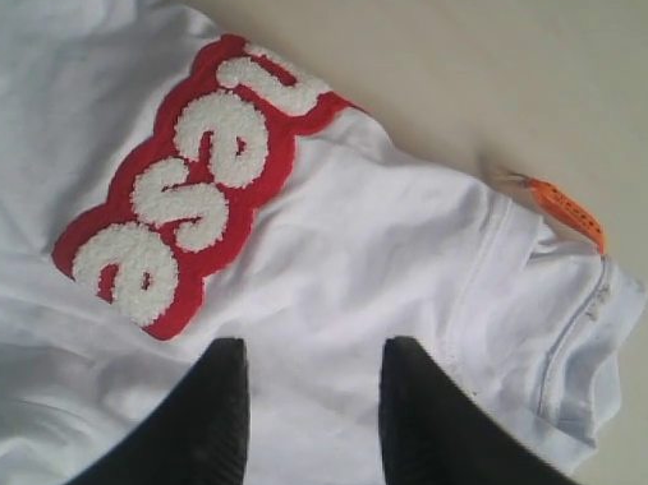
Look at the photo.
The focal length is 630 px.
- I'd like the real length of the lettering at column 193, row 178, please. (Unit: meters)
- I'd say 0.130m.
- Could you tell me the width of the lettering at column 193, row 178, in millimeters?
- It measures about 62mm.
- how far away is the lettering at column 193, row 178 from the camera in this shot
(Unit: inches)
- 10.9in.
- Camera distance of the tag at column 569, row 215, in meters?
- About 0.313m from the camera.
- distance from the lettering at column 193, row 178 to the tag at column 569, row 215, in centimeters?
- Straight line: 18.3cm.
